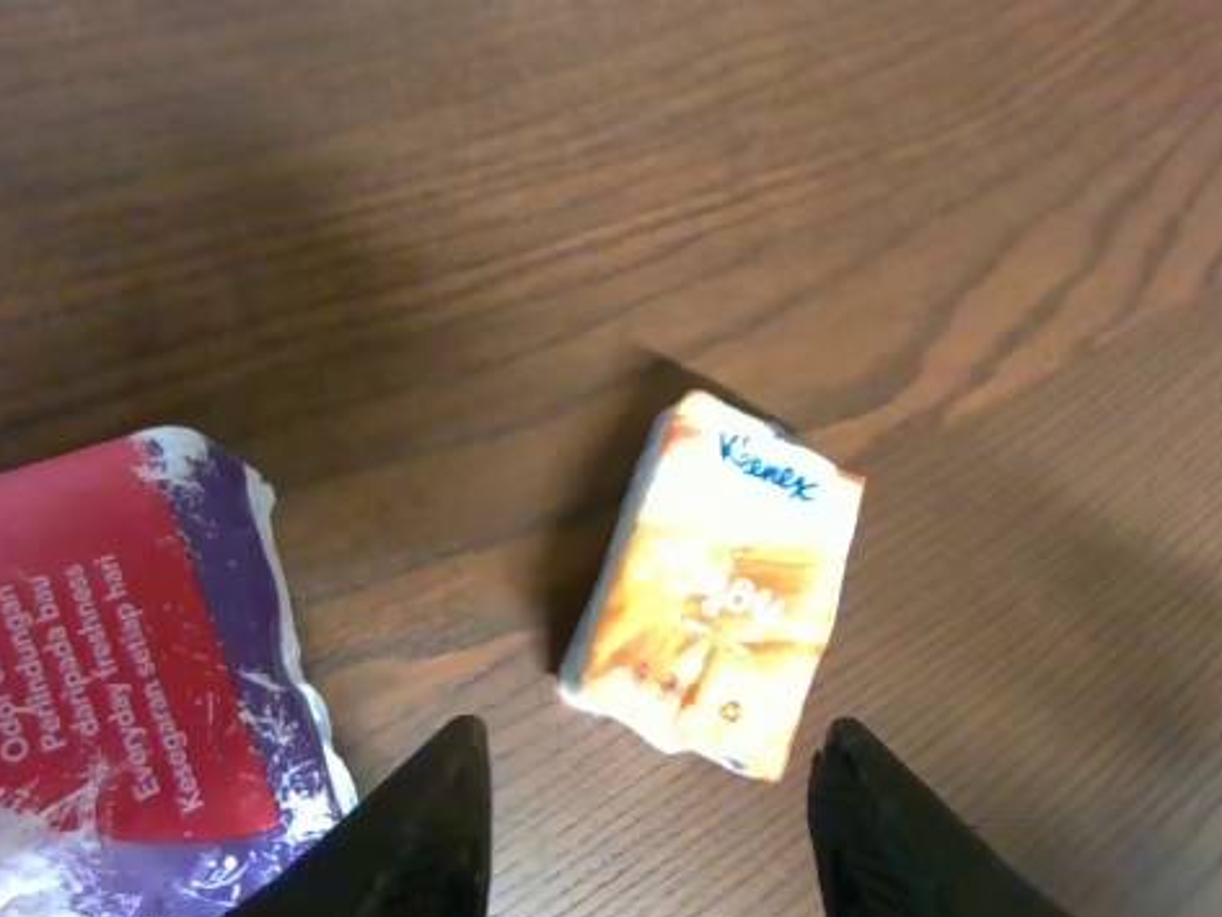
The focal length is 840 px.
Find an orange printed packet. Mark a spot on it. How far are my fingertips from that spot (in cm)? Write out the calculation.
Where the fingertips would meet: at (635, 764), depth ~ 9.5 cm
Orange printed packet: at (700, 643), depth ~ 16.8 cm
Forward = object depth - fingertip depth = 16.8 - 9.5 = 7.3 cm
Right of the fingertips ~ 1.2 cm
Down from the fingertips ~ 0.1 cm
Total distance = sqrt(forward**2 + right**2 + down**2) = sqrt(7.3**2 + 1.2**2 + 0.1**2) = 7.4 cm
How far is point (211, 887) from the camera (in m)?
0.110
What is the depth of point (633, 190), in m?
0.211
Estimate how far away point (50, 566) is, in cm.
11.0
